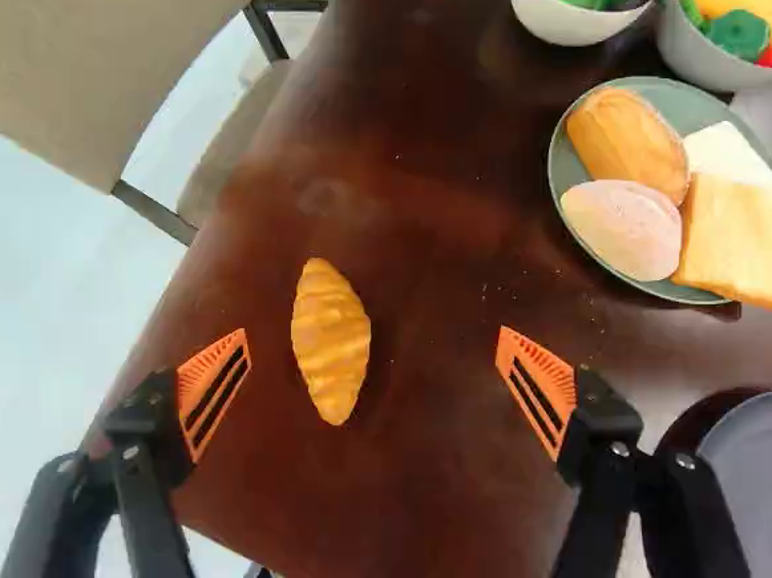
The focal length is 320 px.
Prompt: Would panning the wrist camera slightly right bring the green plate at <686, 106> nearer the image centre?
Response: yes

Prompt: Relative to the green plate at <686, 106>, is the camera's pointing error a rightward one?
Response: no

